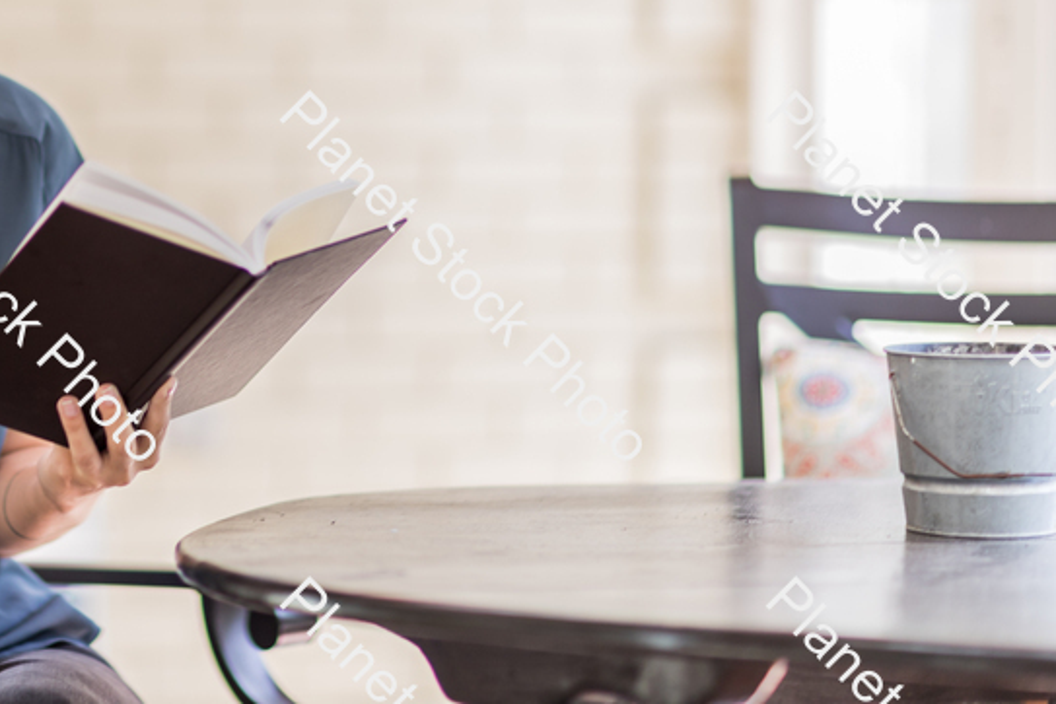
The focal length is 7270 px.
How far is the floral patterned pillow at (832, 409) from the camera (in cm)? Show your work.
Edges: (832, 341), (832, 478)
Actual size ≈ 10.1 cm
Size in pixels = 478 − 341 = 137 px
Distance = focal length × actual size ÷ size in pixels = 7270 × 10.1 ÷ 137 = 536.0 cm
